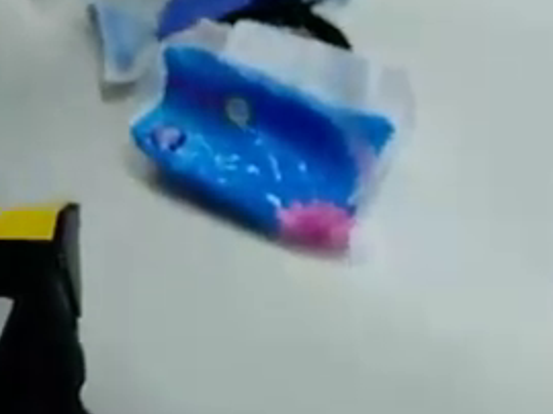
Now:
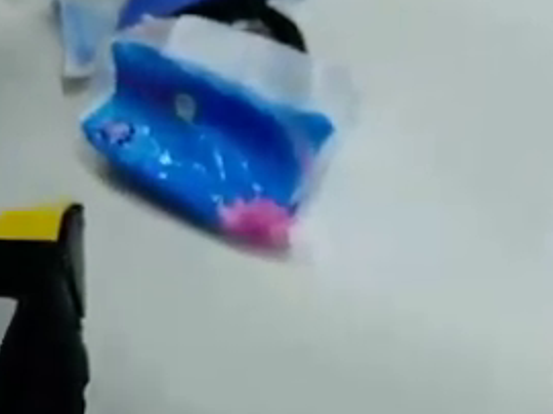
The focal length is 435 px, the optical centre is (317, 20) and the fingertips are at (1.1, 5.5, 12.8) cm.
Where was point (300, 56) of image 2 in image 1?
[355, 59]
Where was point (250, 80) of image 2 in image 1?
[308, 84]
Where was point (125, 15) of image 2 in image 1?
[166, 21]
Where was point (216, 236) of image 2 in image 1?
[272, 240]
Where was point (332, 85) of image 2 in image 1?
[390, 87]
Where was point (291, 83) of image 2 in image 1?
[349, 85]
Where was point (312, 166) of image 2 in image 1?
[372, 168]
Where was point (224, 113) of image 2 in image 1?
[279, 117]
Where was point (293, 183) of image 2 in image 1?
[352, 185]
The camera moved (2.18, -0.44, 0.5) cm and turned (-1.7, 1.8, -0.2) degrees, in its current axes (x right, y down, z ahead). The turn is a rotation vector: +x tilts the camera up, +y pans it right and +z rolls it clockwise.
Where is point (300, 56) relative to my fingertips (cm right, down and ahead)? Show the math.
Same point in image 1: (355, 59)
Lens distortion: small
With the camera's turn undone = (355, 59) rotated by (1.7, -1.8, 0.2) degrees = (341, 46)
Disparity in x = 341 − 300 = 41 px
Pixels from centre = 341 − 317 = 24 px
Depth = (focal length × move right − pixels from centre × move ahead) ÷ disparity = (435 × 2.18 − 24 × 0.5) ÷ 41 = (948.3 − 12) ÷ 41 = 936.3 ÷ 41 = 22.8 cm
Right of the camera = (x − centre x) × depth ÷ focal length = (300 − 317) × 22.8 ÷ 435 = -0.9 cm
Down from the camera = (y − centre y) × depth ÷ focal length = (56 − 20) × 22.8 ÷ 435 = 1.9 cm
Offset = (right, down, depth) − fingertips = (-0.9, 1.9, 22.8) − (1.1, 5.5, 12.8) = (-2.0, -3.6, 10.0) cm
Between the fingers? no
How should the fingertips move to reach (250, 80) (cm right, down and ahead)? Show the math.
Same point in image 1: (308, 84)
Lens distortion: small
With the camera's turn undone = (308, 84) rotated by (1.7, -1.8, 0.2) degrees = (294, 71)
Disparity in x = 294 − 250 = 44 px
Pixels from centre = 294 − 317 = -23 px
Depth = (focal length × move right − pixels from centre × move ahead) ÷ disparity = (435 × 2.18 − (-23) × 0.5) ÷ 44 = (948.3 − (-11.5)) ÷ 44 = 959.8 ÷ 44 = 21.8 cm
Right of the camera = (x − centre x) × depth ÷ focal length = (250 − 317) × 21.8 ÷ 435 = -3.4 cm
Down from the camera = (y − centre y) × depth ÷ focal length = (80 − 20) × 21.8 ÷ 435 = 3.0 cm
Offset = (right, down, depth) − fingertips = (-3.4, 3.0, 21.8) − (1.1, 5.5, 12.8) = (-4.5, -2.5, 9.0) cm
Between the fingers? no
